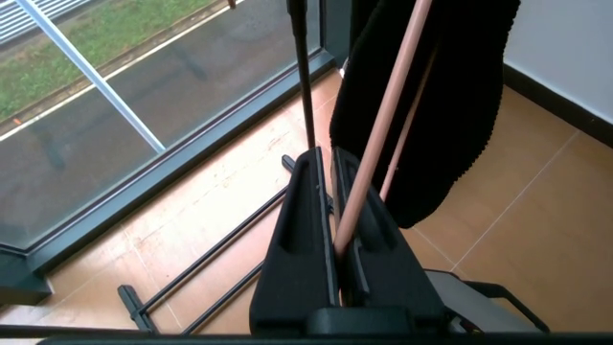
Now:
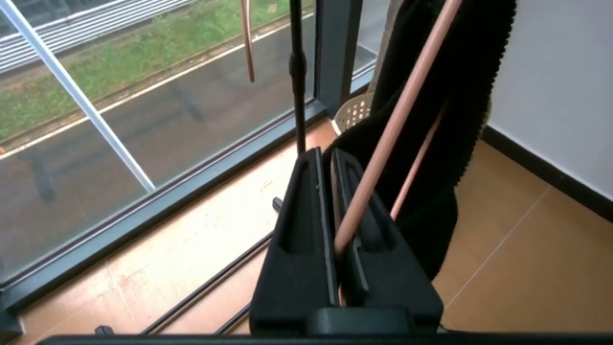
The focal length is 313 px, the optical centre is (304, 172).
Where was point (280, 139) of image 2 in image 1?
[285, 94]
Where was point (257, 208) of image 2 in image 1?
[265, 166]
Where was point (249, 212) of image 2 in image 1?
[259, 172]
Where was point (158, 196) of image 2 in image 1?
[166, 159]
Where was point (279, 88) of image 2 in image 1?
[284, 41]
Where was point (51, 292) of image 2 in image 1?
[72, 255]
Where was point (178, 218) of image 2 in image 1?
[189, 181]
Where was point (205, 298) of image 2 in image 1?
[220, 257]
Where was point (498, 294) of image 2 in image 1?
[514, 248]
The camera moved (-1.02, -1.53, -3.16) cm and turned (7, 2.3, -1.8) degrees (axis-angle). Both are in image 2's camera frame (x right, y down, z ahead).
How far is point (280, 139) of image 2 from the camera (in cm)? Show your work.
In image 1: (285, 94)
Lens distortion: small
With the camera's turn undone = (285, 94) rotated by (-7, -2.3, 1.8) degrees = (275, 133)
Shift in y = 133 - 139 = -6 px, too small to triangulate
Depth by eye ~ 149.6 cm
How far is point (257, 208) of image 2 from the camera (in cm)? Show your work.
In image 1: (265, 166)
Lens distortion: small
With the camera's turn undone = (265, 166) rotated by (-7, -2.3, 1.8) degrees = (252, 203)
Shift in x = 252 - 257 = -5 px, too small to triangulate
Depth by eye ~ 132.2 cm
